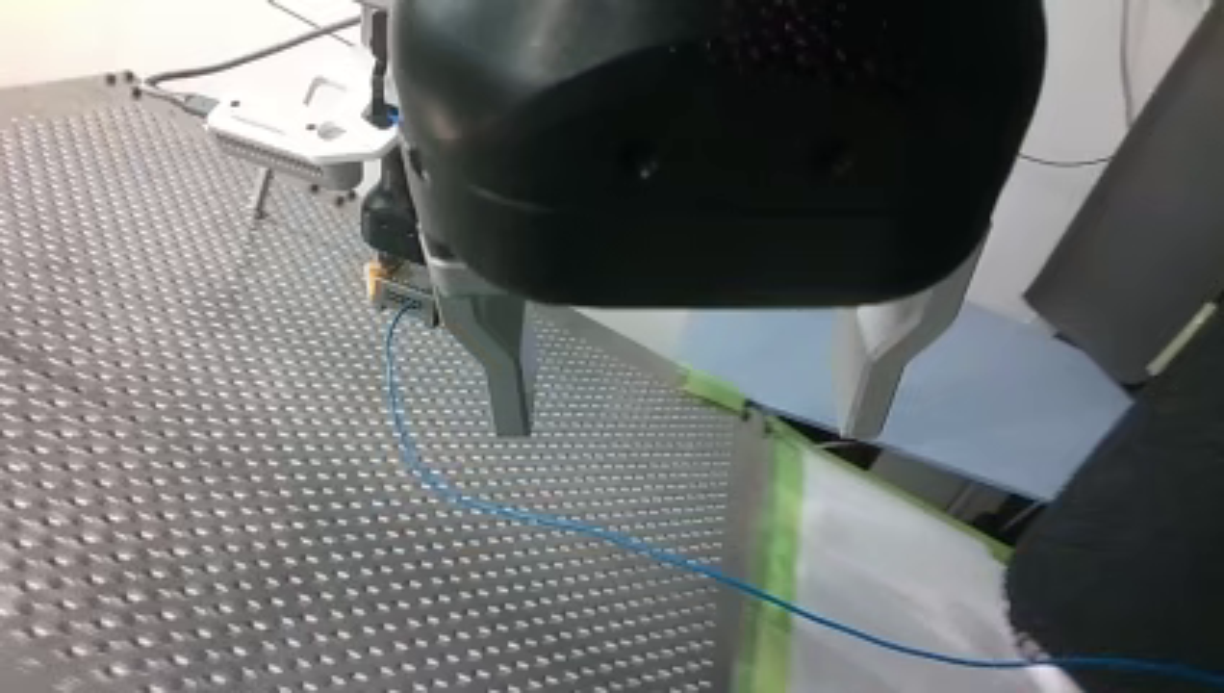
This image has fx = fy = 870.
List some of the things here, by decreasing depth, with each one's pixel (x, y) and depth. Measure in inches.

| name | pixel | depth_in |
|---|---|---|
| green tape | [717, 391] | 38.8 |
| green tape | [766, 642] | 25.9 |
| white plastic device | [330, 148] | 18.2 |

